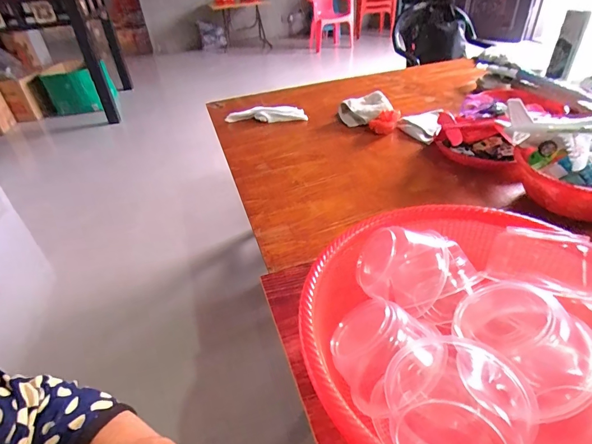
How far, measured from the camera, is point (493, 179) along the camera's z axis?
746mm

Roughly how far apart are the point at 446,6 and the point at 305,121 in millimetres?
1253

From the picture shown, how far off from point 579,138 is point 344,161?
451mm

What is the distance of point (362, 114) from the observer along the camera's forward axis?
3.419 ft

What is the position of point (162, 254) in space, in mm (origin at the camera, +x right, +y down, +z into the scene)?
(-724, 174, 1962)

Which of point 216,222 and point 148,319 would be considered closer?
point 148,319

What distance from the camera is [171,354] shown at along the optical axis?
1144 millimetres

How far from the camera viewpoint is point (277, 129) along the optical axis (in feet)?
3.46

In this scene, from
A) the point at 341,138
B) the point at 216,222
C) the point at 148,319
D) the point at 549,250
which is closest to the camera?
the point at 549,250

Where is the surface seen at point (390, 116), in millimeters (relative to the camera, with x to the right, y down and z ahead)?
(248, -276, 951)

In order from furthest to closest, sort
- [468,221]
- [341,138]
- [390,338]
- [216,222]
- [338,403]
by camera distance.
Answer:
[216,222] → [341,138] → [468,221] → [390,338] → [338,403]

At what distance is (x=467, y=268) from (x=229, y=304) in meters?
0.90

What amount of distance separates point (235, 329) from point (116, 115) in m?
2.01

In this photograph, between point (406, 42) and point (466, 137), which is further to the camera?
point (406, 42)

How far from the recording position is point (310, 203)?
2.420 feet

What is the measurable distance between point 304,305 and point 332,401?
0.11 m

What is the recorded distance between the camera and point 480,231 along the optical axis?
1.537 ft

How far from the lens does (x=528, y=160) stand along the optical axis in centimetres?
69.6

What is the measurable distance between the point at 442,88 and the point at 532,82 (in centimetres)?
33.1

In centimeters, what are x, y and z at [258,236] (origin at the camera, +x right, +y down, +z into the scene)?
(-6.9, 2.6, 67.0)

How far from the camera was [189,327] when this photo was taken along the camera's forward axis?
1.16 meters

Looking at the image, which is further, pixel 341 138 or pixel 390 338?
pixel 341 138

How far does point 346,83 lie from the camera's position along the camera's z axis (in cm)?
136.1
